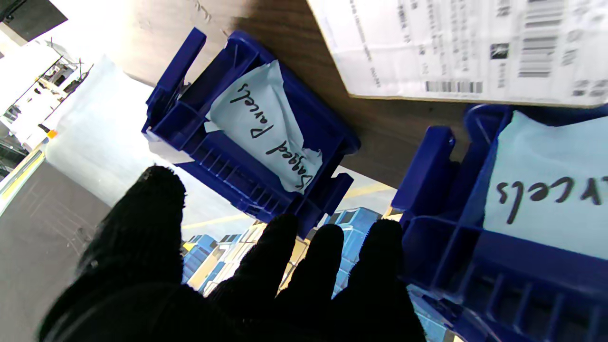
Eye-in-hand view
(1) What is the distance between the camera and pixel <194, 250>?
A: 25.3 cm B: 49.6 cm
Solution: B
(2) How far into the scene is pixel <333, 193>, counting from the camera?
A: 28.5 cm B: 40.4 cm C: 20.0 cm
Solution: A
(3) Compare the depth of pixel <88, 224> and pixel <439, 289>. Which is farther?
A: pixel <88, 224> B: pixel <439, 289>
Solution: A
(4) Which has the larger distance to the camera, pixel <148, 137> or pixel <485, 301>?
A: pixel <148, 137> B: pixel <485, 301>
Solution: A
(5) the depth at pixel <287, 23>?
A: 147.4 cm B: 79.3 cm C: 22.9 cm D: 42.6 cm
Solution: C
